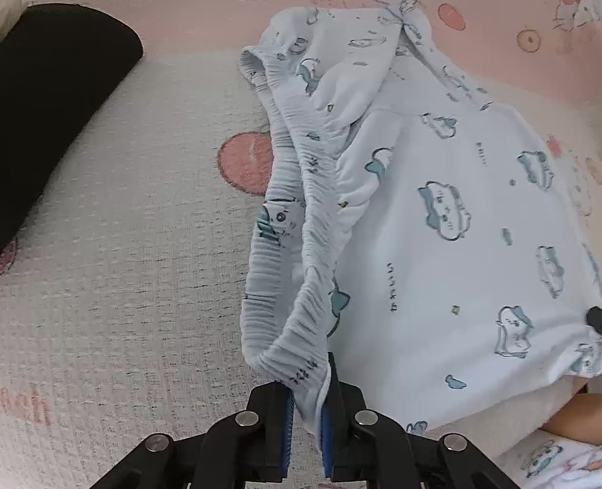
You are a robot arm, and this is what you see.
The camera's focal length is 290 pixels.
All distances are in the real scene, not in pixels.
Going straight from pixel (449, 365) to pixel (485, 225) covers 11 cm.
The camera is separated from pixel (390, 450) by 6 cm.
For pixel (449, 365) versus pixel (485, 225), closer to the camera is pixel (449, 365).
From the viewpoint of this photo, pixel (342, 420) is 7 cm away.
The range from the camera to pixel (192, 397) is 12 cm.
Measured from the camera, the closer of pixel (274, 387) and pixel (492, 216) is pixel (274, 387).
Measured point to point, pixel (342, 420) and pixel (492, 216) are 19 cm apart.
